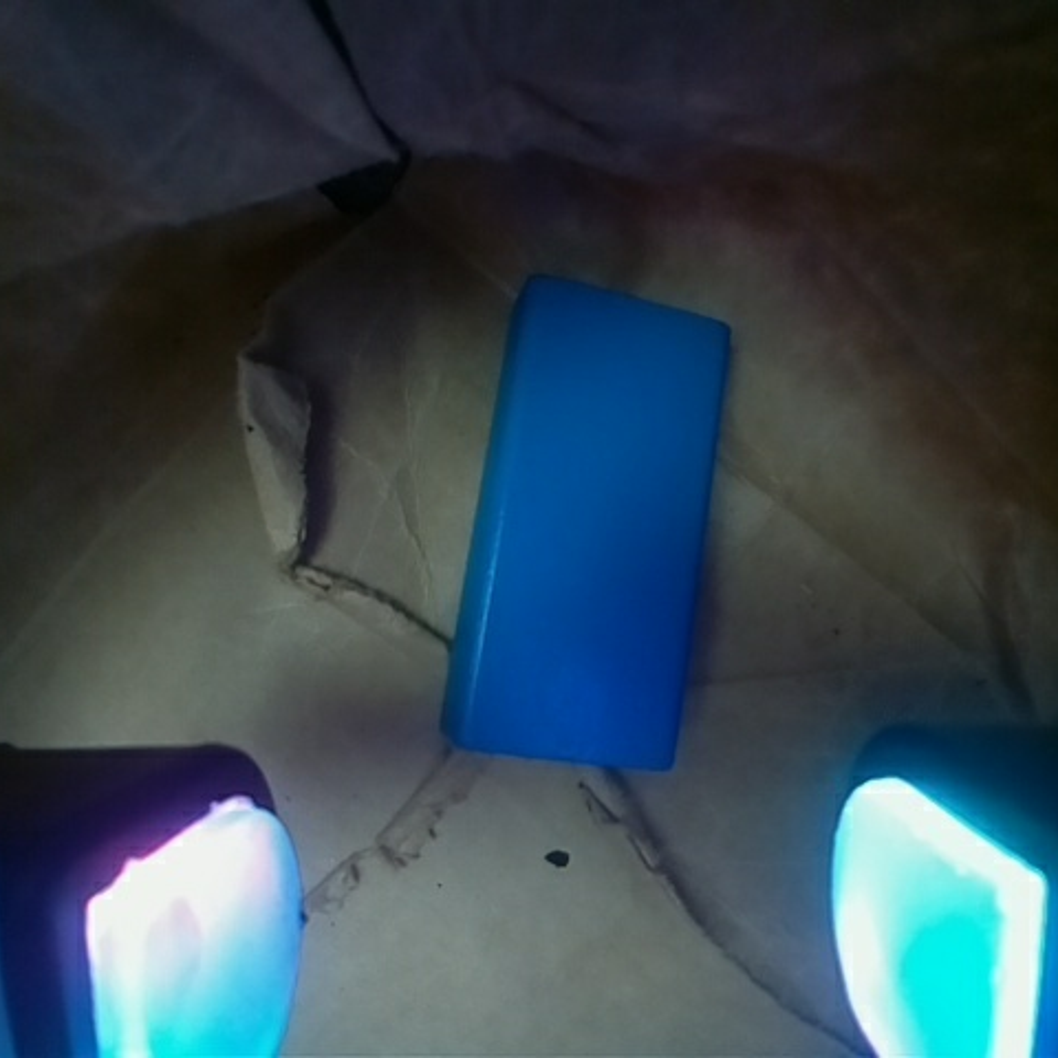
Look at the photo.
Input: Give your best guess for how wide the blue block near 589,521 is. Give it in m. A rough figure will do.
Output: 0.03 metres
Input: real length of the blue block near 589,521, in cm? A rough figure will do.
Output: 6 centimetres
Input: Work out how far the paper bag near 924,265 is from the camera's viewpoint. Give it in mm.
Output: 115 millimetres
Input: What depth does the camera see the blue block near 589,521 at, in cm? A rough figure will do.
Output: 9 centimetres
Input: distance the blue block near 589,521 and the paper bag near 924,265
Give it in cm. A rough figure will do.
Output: 7 centimetres
